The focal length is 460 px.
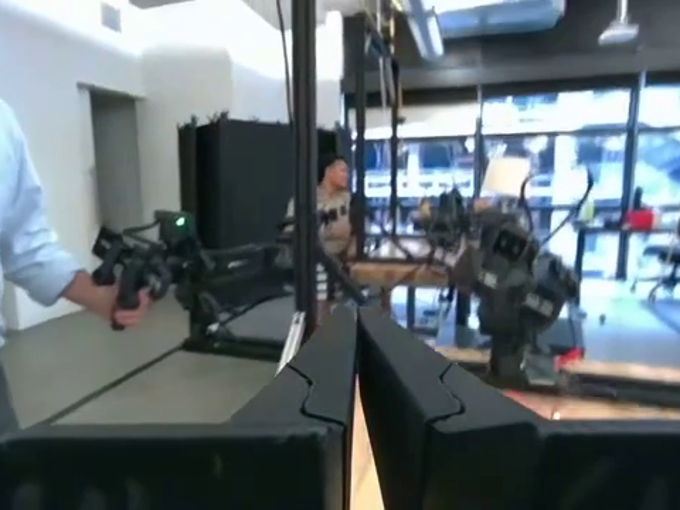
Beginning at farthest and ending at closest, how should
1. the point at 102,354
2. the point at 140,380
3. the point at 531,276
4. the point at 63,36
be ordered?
the point at 63,36 → the point at 102,354 → the point at 140,380 → the point at 531,276

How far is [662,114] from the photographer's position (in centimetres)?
393.7

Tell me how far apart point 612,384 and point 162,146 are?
416.4 cm

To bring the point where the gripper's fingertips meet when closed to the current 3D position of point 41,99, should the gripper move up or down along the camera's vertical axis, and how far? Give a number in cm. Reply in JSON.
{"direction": "up", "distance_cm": 124.7}

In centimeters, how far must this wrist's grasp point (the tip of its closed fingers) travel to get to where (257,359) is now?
84.2

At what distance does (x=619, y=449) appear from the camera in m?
0.035

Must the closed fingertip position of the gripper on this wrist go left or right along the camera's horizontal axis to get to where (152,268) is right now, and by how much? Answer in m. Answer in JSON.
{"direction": "left", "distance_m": 0.346}

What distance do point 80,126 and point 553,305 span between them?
13.866ft

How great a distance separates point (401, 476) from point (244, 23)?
177.82 inches

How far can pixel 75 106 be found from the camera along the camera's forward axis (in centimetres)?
376.7

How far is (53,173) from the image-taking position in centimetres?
365.8

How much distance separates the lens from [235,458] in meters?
0.033

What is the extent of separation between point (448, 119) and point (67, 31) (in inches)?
132.95

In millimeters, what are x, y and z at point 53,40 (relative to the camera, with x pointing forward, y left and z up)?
(3546, 2297, 1718)

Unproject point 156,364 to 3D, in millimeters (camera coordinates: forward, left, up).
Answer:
(3033, 1232, -736)

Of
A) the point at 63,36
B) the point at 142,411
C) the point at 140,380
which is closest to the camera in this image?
the point at 142,411

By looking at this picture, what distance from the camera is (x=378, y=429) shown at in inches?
3.40

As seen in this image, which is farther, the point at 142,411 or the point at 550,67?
the point at 550,67

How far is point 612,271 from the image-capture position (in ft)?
13.136

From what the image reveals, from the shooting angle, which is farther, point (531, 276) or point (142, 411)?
point (142, 411)

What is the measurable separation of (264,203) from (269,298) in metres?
2.894

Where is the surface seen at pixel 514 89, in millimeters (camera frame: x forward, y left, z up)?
(4217, -1575, 1491)

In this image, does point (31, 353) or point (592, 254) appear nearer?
point (31, 353)

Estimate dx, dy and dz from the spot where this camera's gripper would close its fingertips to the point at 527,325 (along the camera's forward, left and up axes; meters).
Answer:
(0.534, -0.251, -0.078)

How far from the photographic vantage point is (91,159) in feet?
13.207

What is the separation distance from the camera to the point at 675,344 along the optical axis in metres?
2.962

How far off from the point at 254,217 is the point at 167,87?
1.538 meters
